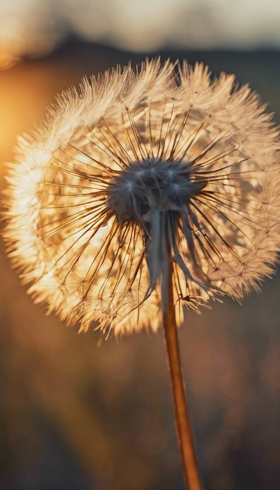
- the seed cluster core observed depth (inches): 5.0
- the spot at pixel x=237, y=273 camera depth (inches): 5.5
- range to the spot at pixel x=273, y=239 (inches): 5.5
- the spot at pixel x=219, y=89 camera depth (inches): 5.5
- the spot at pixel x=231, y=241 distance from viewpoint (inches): 5.6
